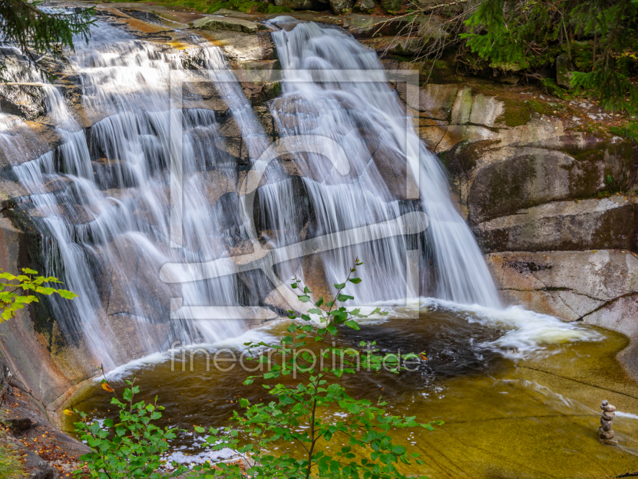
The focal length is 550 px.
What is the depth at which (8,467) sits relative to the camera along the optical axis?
140 inches

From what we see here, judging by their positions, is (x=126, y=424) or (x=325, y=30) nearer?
(x=126, y=424)

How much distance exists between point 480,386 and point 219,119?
7322 millimetres

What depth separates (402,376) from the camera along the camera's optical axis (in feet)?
25.3

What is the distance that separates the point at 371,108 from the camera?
42.7 feet

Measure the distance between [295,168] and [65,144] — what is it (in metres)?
4.32

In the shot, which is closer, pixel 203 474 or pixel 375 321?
pixel 203 474

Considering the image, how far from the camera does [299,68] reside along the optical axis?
44.8 feet

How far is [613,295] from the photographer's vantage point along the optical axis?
9.84 m

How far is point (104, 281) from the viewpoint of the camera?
27.0 ft

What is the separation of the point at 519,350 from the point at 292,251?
4249 mm

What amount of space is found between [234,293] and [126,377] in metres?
2.67

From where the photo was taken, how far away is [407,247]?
11.2 metres

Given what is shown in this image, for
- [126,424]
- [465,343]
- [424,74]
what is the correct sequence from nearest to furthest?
[126,424]
[465,343]
[424,74]

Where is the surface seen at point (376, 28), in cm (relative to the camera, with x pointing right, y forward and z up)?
(160, 1538, 587)

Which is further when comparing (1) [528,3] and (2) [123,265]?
(2) [123,265]

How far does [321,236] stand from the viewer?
1077 centimetres

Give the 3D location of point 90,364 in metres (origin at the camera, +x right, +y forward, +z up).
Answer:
(-3.07, 7.39, -1.68)

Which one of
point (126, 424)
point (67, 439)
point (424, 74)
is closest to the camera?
point (126, 424)

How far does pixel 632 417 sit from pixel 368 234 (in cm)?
543

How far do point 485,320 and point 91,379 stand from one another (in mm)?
6470

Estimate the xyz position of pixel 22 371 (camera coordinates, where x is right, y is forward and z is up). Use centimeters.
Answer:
(-340, 625, -151)

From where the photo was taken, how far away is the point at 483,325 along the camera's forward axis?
965cm
